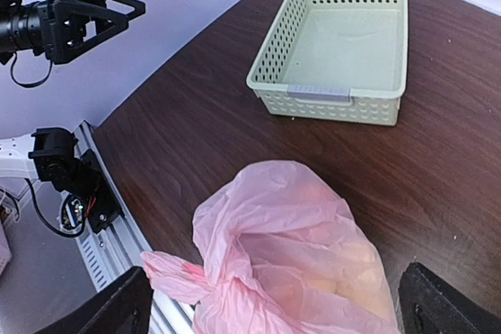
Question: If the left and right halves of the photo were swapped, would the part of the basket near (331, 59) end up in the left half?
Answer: yes

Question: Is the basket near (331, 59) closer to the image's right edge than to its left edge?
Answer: yes

